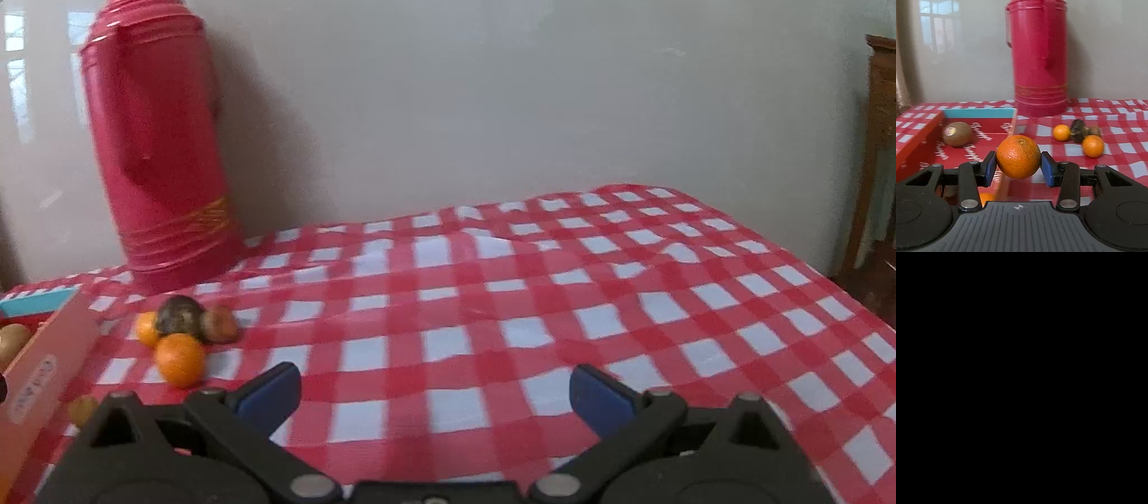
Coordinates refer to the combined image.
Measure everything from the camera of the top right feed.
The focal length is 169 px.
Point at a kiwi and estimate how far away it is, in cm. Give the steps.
Location: (956, 134)
Endpoints: (953, 122), (962, 146)
Size in the image = √((962 − 953)² + (146 − 122)²) = 26 px
Actual size ≈ 5.0 cm
Distance = focal length × actual size ÷ size in the image = 169 × 5.0 ÷ 26 = 32.5 cm
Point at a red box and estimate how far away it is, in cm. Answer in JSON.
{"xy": [913, 152], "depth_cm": 24.1}
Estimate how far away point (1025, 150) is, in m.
0.132
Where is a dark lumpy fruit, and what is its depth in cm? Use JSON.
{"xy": [1079, 133], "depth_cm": 29.3}
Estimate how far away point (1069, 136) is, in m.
0.310
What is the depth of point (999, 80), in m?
0.556
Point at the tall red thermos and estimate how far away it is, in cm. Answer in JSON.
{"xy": [1037, 49], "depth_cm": 34.5}
